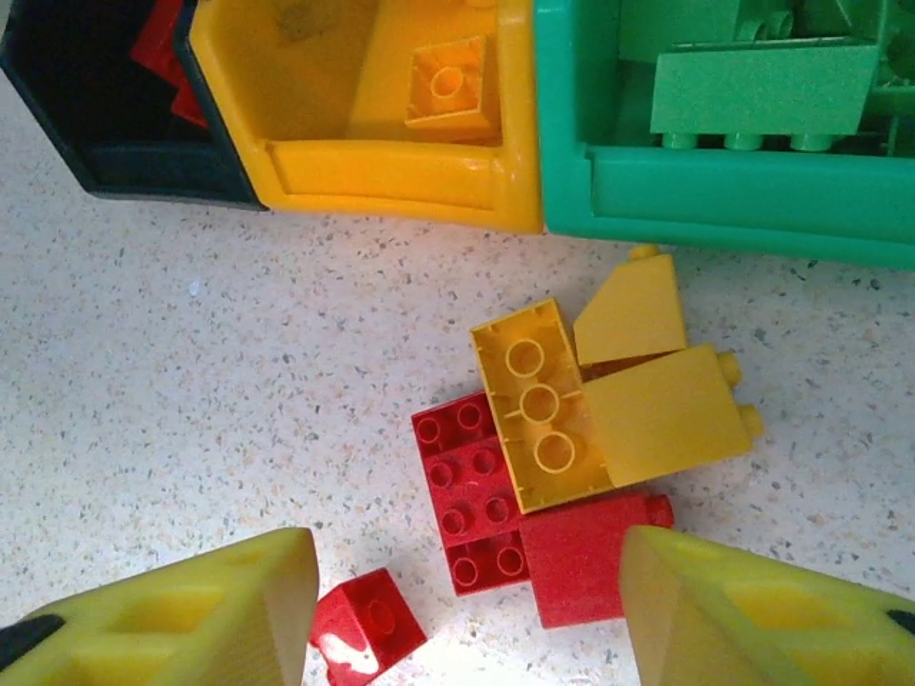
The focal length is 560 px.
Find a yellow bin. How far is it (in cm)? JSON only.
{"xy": [363, 106], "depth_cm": 25.2}
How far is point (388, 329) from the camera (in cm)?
23.4
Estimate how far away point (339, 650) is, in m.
0.191
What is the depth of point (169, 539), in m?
0.264
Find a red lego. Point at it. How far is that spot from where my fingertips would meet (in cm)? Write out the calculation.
Where the fingertips would meet: at (468, 556), depth ≈ 9.3 cm
Red lego: at (366, 629), depth ≈ 18.8 cm
Ahead = object depth − fingertip depth = 18.8 − 9.3 = 9.5 cm
Right of the fingertips ≈ -3.3 cm
Down from the fingertips ≈ 6.0 cm
Straight-line distance = √(ahead² + right² + down²) = √(9.5² + (-3.3)² + 6.0²) = 11.7 cm
